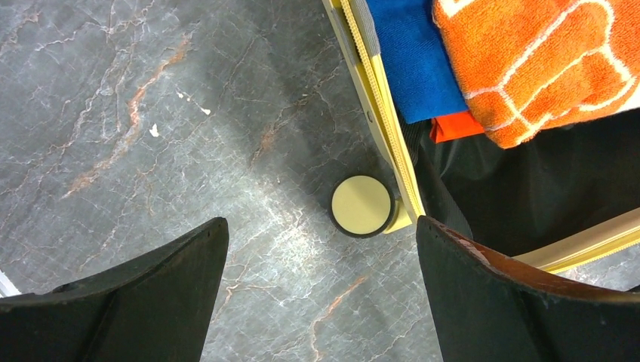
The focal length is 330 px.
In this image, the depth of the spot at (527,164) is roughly 28 cm.
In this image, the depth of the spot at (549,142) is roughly 29 cm.
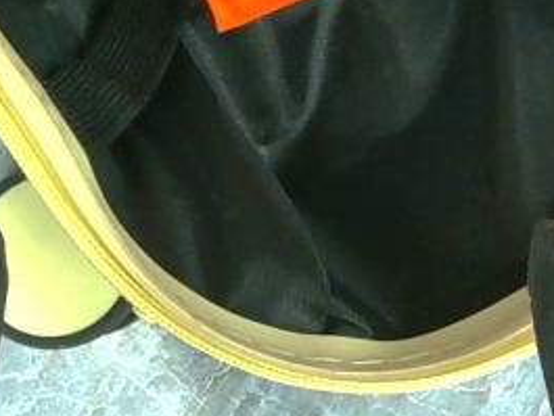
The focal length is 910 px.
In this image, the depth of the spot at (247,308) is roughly 23 cm.
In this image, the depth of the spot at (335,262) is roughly 26 cm.
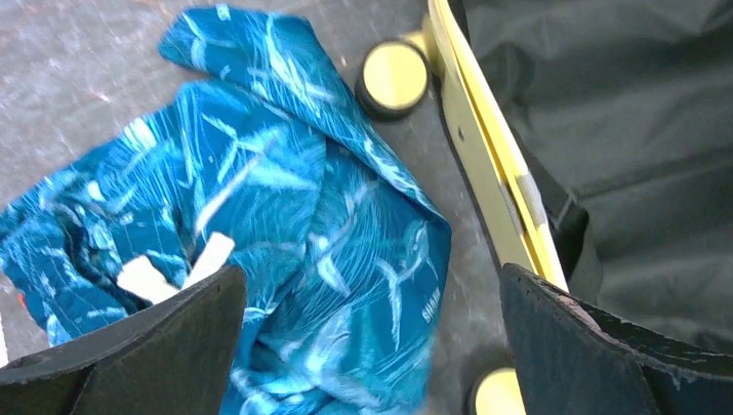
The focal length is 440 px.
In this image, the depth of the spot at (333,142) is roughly 33 cm.
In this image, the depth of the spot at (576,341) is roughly 9 cm.
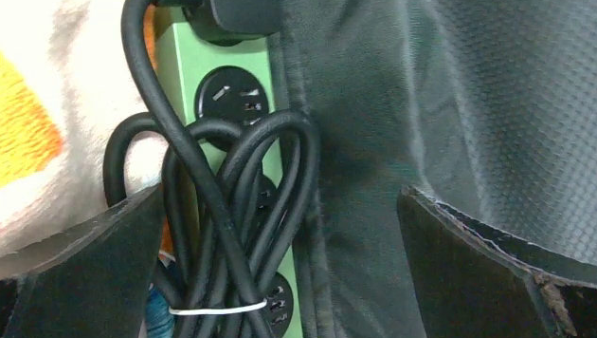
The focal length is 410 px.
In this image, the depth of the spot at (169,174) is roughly 14 cm.
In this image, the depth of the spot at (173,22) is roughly 15 cm.
